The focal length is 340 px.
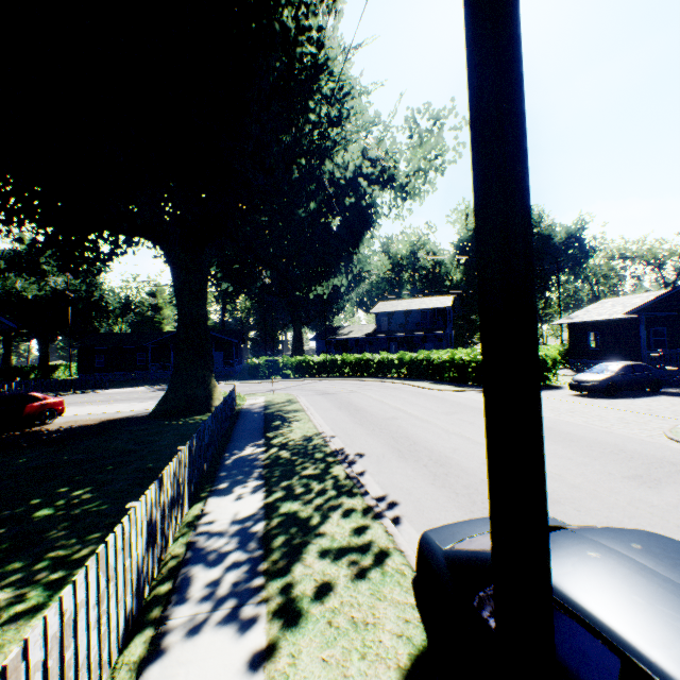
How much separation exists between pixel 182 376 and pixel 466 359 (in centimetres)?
1862

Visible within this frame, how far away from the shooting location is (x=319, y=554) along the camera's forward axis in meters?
4.96

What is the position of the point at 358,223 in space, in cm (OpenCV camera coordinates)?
(127, -795, 2323)

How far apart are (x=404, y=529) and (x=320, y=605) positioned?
7.22ft

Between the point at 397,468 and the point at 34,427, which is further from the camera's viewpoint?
the point at 34,427

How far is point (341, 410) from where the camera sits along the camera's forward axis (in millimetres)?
16719

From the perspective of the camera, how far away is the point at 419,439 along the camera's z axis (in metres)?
11.1

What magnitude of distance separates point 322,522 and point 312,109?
45.7 ft

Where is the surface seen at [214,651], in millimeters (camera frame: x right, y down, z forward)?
(-1266, 3137, 3420)

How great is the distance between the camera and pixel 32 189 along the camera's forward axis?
10.3 meters

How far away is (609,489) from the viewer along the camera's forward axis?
270 inches

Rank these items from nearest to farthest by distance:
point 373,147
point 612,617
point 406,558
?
point 612,617 < point 406,558 < point 373,147

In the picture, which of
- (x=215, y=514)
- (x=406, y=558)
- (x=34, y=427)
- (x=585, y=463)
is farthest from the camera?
(x=34, y=427)

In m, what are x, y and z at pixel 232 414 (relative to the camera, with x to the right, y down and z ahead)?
(-5.07, 3.52, 15.97)

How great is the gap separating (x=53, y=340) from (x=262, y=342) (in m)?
37.1

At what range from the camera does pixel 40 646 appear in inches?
91.5

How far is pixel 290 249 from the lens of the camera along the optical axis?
1991cm

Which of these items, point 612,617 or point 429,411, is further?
point 429,411

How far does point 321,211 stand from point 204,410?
1149cm

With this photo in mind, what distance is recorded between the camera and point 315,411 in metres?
16.8

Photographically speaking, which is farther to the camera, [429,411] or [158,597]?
[429,411]

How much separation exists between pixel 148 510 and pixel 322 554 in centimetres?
248

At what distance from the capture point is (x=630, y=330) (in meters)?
26.6
